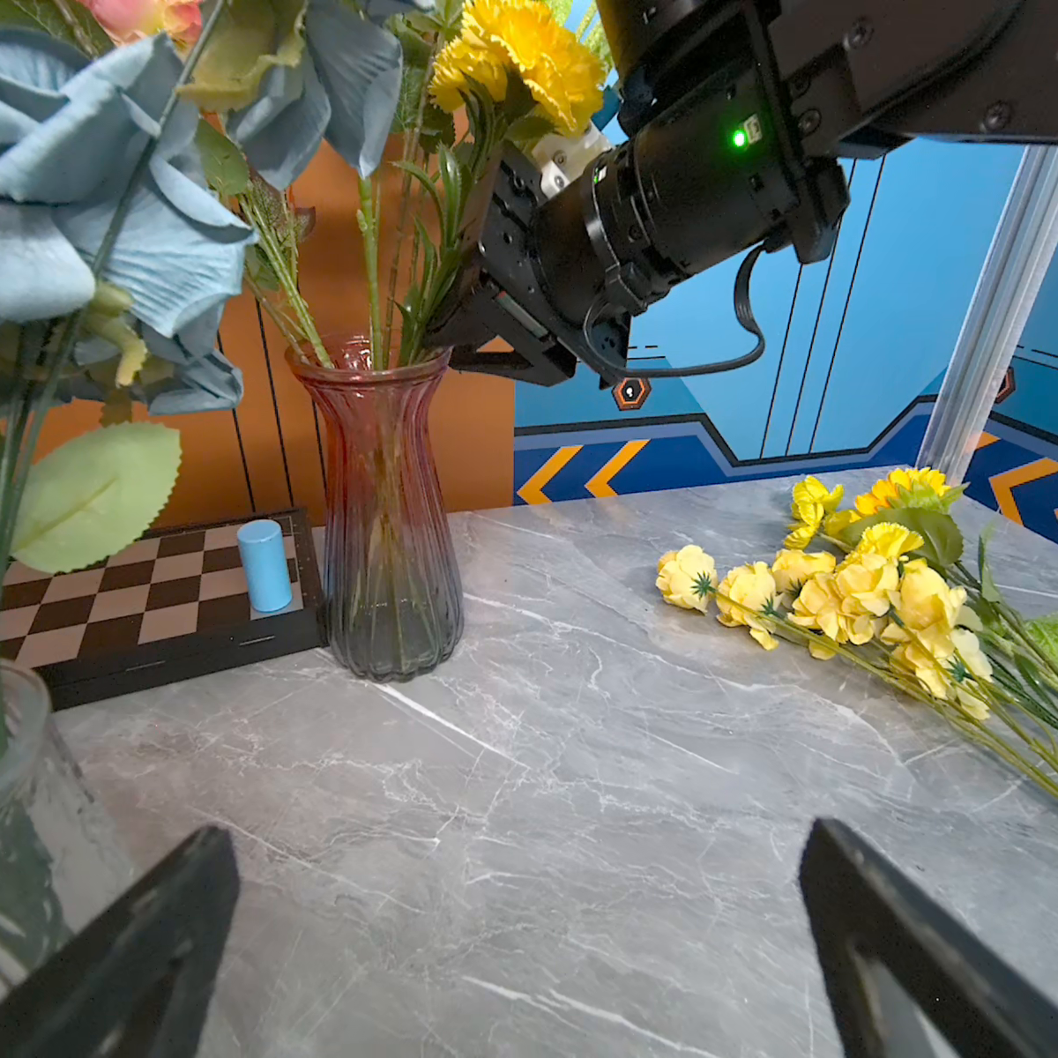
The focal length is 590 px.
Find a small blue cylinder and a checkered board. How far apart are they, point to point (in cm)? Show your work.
Small blue cylinder: at (262, 534), depth ≈ 41.6 cm
Checkered board: at (138, 622), depth ≈ 42.2 cm
Gap in the image plane ≈ 10.8 cm
Depth gap = 42.2 − 41.6 = 0.6 cm
Distance = √(gap in the image plane² + depth gap²) = √(10.8² + 0.6²) = 10.8 cm
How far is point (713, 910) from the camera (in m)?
0.30
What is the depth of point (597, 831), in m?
0.34
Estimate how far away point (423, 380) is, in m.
0.35
